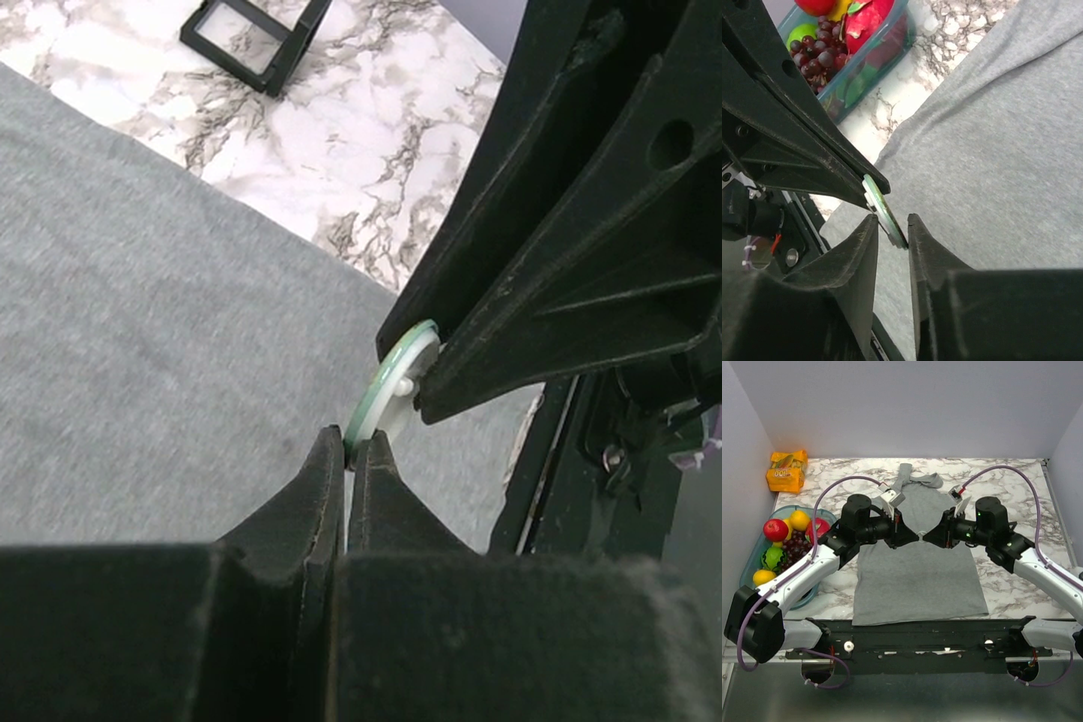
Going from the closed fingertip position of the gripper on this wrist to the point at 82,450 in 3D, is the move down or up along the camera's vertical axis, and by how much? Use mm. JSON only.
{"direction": "down", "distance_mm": 26}

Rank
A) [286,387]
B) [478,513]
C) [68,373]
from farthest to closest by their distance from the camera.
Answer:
1. [478,513]
2. [286,387]
3. [68,373]

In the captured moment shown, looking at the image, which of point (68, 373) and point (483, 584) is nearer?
point (483, 584)

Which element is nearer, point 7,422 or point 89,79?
point 7,422

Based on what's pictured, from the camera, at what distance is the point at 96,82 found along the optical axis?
39.5cm

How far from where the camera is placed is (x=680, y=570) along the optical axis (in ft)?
1.572

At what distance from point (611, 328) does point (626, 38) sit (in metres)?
0.069

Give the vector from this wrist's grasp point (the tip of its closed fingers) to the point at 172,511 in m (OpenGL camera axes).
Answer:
(-0.101, -0.061, -0.173)

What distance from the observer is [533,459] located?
0.454m

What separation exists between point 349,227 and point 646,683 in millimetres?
436

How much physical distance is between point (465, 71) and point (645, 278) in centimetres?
51.7

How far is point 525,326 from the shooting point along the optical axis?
0.454ft

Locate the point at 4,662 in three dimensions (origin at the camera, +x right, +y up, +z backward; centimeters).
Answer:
(-1.8, -1.6, -3.1)

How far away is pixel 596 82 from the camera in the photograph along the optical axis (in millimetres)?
133

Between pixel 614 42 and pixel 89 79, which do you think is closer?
pixel 614 42

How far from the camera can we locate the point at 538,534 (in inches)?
16.94

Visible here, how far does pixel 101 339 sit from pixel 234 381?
0.255 ft

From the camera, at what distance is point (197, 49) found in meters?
0.437

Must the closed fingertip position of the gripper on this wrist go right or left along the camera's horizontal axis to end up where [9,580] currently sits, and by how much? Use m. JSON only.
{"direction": "left", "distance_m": 0.019}

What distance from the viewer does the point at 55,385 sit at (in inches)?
12.53

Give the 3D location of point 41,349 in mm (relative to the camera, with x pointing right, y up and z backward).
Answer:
(-171, 6, -319)

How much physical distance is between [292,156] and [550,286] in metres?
0.357

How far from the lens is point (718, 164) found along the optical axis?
0.124 metres

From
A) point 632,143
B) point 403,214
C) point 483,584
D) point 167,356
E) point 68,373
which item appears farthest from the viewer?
point 403,214

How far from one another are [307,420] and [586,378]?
0.859ft

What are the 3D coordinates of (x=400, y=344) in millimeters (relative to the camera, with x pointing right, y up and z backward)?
(9, 4, -139)

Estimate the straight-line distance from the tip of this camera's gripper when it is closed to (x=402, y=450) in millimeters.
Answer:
255
